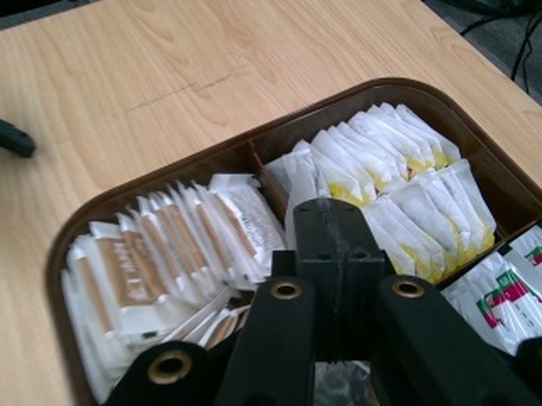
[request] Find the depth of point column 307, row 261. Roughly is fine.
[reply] 8 centimetres.
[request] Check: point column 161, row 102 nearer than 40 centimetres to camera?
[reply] yep
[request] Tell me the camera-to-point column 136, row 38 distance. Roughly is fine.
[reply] Roughly 36 centimetres from the viewpoint.
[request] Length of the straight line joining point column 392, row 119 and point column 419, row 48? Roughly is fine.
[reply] 14 centimetres or so.
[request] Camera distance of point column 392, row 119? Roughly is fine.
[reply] It's 25 centimetres away.
